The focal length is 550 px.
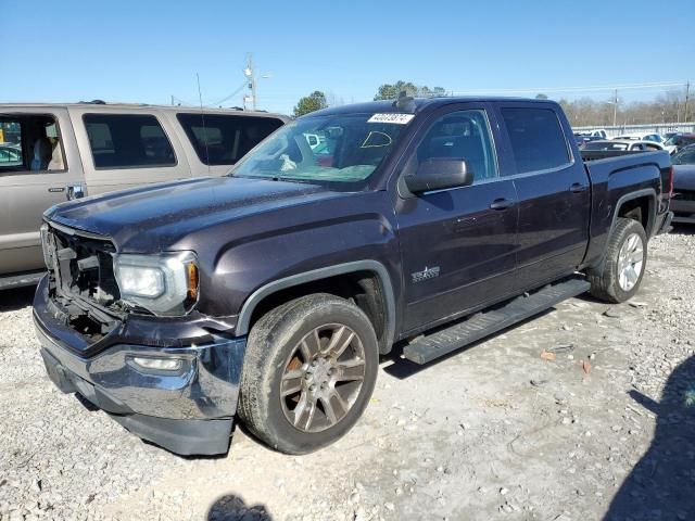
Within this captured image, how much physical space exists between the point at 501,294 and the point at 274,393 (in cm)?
205

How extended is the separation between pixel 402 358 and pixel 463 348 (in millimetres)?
525

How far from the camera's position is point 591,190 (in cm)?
471

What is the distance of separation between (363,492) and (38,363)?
2937 mm

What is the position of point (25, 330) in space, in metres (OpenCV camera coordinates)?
(-2.89, 0.63, 4.99)

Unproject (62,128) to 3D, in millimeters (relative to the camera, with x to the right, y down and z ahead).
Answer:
(-2761, -1278, 5375)

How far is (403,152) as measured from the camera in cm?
340

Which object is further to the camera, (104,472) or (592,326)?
(592,326)

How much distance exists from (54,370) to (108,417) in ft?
1.84

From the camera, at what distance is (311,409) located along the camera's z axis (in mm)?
2986

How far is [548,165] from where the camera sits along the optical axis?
4.45 m

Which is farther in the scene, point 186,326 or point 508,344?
point 508,344

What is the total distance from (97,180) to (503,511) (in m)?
4.68

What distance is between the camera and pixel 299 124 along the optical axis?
4.37 metres

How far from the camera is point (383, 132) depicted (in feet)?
11.8

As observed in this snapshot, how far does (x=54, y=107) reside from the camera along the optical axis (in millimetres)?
5414

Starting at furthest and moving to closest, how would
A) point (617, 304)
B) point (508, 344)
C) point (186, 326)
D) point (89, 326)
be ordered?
1. point (617, 304)
2. point (508, 344)
3. point (89, 326)
4. point (186, 326)

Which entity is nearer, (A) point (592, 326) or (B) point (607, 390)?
(B) point (607, 390)

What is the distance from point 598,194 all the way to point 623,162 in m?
0.66

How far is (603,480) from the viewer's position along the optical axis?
2.81 m

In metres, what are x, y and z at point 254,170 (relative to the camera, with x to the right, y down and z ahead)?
(-0.68, -0.66, 4.09)

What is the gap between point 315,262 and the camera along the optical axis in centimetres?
282

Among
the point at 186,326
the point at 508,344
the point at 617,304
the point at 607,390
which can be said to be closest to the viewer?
the point at 186,326
